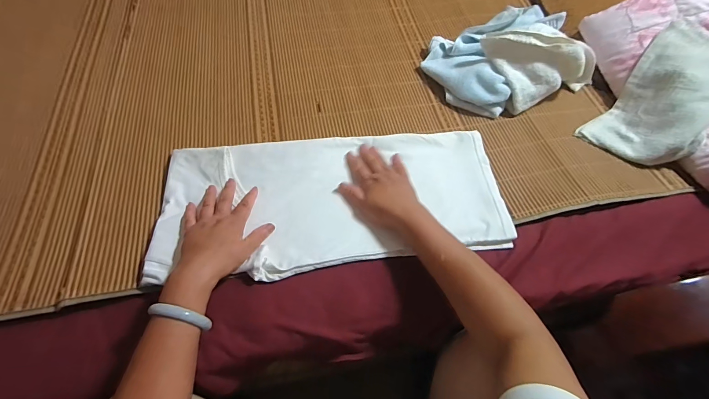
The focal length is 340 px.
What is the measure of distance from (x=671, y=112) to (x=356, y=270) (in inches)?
24.57

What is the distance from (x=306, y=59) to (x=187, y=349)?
602mm

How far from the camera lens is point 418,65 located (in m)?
0.78

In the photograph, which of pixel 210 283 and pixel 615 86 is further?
pixel 615 86

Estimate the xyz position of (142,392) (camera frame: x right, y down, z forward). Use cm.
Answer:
(-22.0, 20.0, 35.6)

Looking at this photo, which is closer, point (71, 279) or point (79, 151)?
point (71, 279)

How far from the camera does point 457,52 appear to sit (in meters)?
0.72

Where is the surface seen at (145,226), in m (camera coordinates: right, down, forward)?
(-0.336, 0.043, 0.551)

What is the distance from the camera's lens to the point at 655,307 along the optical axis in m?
0.43

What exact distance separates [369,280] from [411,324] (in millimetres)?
99

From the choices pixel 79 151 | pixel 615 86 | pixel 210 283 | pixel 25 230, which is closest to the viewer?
pixel 210 283

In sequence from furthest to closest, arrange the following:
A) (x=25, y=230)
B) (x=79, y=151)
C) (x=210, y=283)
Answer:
1. (x=79, y=151)
2. (x=25, y=230)
3. (x=210, y=283)

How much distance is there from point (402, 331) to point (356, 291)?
0.10 m

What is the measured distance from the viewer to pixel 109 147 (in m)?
0.60

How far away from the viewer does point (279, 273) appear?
1.603 ft

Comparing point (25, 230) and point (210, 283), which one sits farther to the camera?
point (25, 230)

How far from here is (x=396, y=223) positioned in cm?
51.1

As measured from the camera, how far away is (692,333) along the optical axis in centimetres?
41.2

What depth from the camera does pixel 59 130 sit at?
600mm

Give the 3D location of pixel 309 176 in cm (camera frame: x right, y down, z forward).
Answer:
(-7.6, -4.0, 58.6)

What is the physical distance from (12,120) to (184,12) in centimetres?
41.6

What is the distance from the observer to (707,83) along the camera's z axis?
1.974 feet

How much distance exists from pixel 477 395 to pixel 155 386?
1.214 ft
